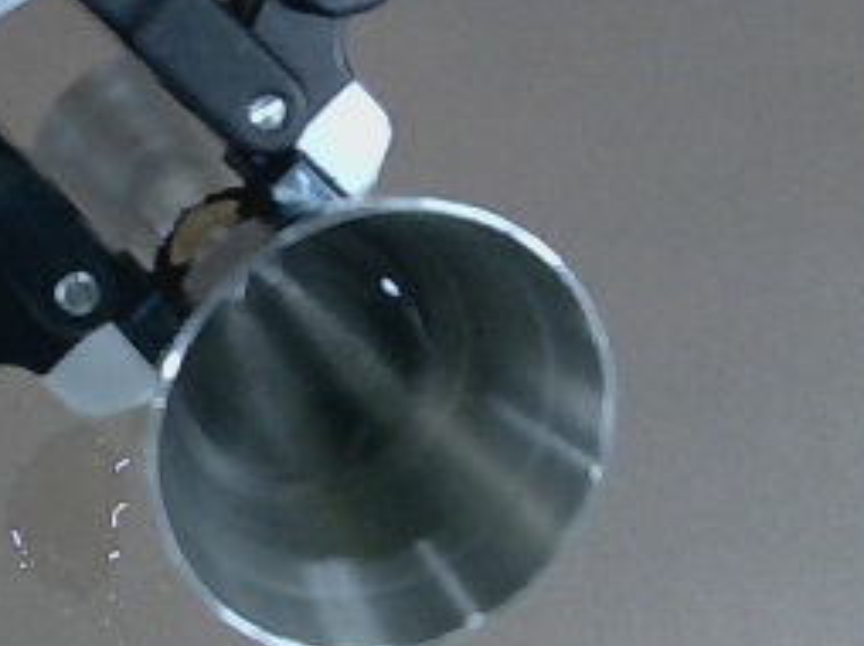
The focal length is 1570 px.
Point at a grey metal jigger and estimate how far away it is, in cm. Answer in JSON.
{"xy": [386, 409], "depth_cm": 18.1}
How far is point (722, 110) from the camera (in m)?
0.418
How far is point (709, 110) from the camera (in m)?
0.418
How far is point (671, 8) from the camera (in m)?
0.419
